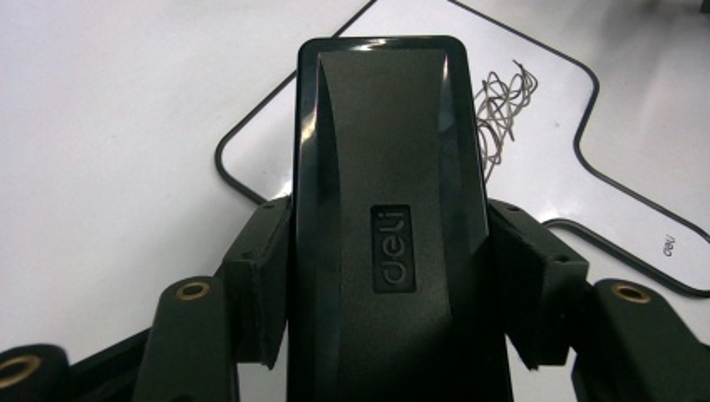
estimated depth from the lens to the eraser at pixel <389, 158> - 8.6 cm
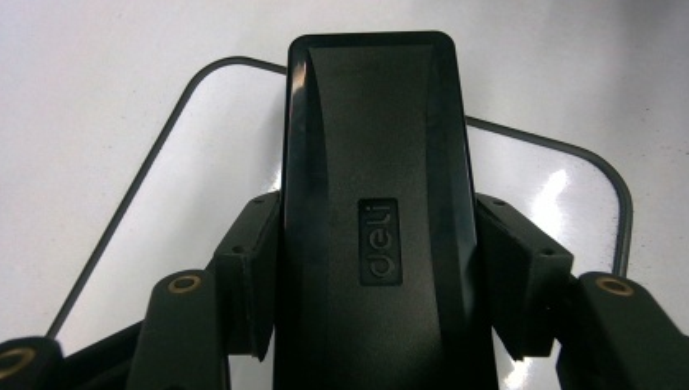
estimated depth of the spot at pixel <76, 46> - 16.4 cm
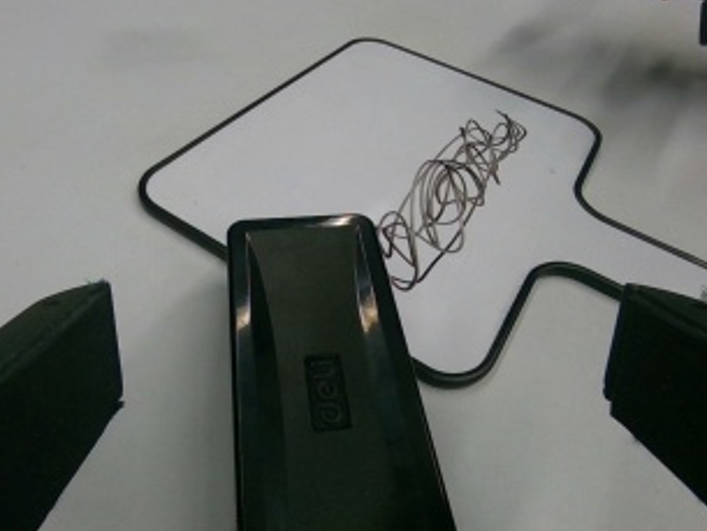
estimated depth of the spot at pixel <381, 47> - 33.0 cm
